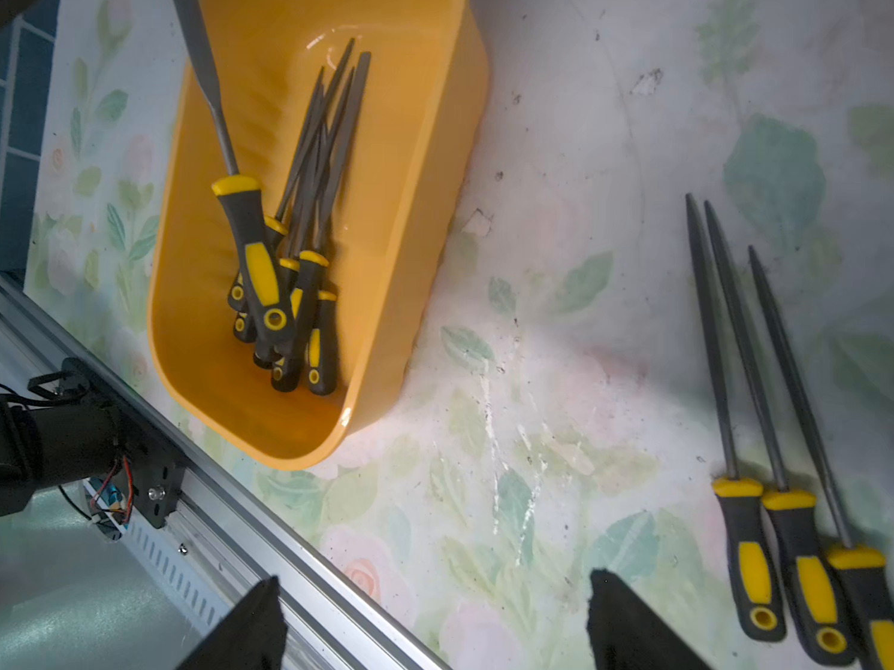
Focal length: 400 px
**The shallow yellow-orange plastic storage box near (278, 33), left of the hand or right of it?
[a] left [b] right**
a

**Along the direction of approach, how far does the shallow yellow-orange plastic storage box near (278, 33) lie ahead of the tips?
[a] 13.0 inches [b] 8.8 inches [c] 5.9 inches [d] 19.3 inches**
b

